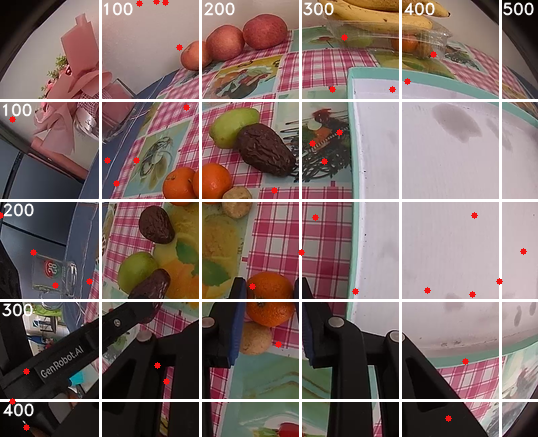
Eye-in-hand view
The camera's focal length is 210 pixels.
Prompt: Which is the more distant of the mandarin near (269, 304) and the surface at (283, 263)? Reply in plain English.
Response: It would be the surface at (283, 263).

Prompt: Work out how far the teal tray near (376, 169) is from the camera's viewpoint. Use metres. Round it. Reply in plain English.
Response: Estimated at 0.14m.

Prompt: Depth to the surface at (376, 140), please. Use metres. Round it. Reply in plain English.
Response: About 0.14m.

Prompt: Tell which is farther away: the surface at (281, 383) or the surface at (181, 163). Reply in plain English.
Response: The surface at (181, 163) is further away.

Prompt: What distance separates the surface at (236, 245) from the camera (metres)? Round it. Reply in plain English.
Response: 0.17m from the camera.

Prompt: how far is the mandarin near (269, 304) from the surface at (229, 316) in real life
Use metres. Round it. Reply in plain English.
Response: About 0.04m, straight-line.

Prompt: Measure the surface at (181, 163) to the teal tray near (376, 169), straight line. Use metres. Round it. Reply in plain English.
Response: Looks like 0.21m.

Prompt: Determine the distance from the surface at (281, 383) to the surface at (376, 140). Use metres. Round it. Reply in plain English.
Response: Looks like 0.20m.

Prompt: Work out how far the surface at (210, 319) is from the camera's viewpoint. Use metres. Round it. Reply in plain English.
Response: Roughly 0.08m from the viewpoint.

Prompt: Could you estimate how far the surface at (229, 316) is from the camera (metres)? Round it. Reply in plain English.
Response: Estimated at 0.08m.

